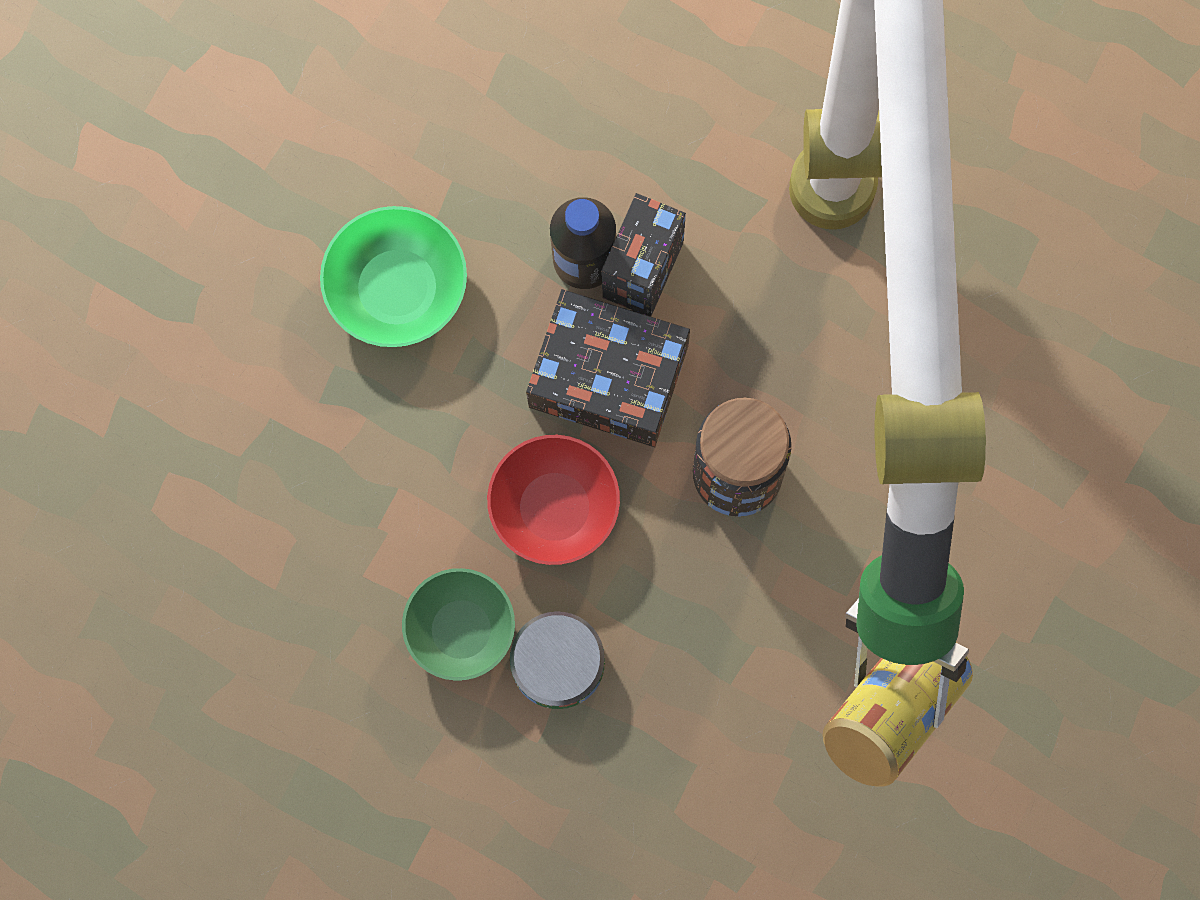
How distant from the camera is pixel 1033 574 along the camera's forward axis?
2087 mm

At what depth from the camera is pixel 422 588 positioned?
2.06m

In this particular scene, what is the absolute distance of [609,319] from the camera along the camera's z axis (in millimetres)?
2081

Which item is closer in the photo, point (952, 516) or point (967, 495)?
point (952, 516)

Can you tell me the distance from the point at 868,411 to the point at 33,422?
779 mm

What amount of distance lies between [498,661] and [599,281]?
0.37 m

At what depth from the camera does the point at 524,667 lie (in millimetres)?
2039

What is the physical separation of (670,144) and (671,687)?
1.707ft

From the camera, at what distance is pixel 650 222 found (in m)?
2.07

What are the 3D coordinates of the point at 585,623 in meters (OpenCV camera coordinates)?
(-0.013, 0.156, 2.048)

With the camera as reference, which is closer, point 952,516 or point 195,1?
point 952,516

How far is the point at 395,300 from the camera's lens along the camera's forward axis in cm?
214.8

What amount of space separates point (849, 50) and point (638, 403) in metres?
0.39

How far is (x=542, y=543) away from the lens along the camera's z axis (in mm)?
2091

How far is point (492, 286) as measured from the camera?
2.15 metres

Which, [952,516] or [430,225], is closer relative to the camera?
[952,516]

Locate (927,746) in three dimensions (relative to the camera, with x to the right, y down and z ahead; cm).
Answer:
(29.5, 26.7, 205.4)
